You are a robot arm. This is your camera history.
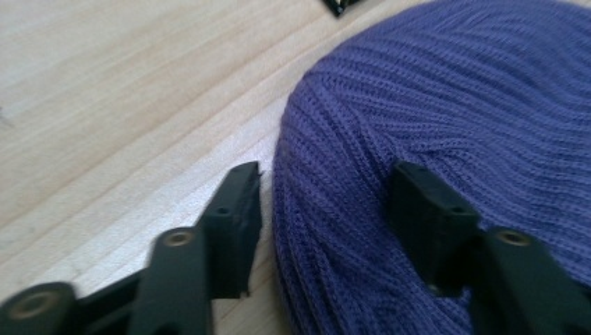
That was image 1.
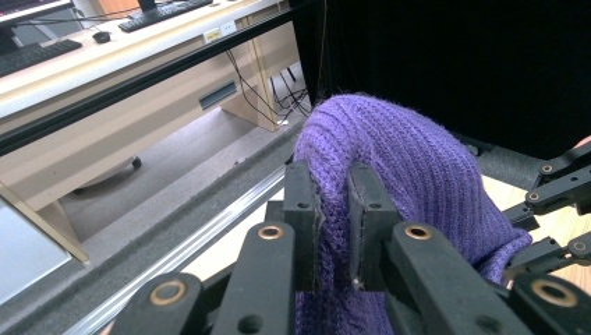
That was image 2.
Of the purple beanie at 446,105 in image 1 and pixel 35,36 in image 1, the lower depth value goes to the purple beanie at 446,105 in image 1.
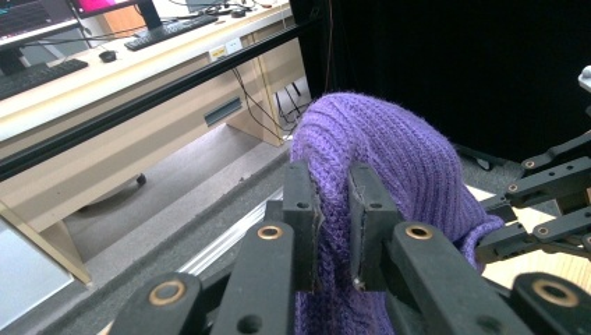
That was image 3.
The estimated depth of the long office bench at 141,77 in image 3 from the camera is 1.15 m.
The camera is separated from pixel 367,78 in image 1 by 0.10 m.
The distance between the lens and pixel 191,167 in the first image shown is 0.12 m.
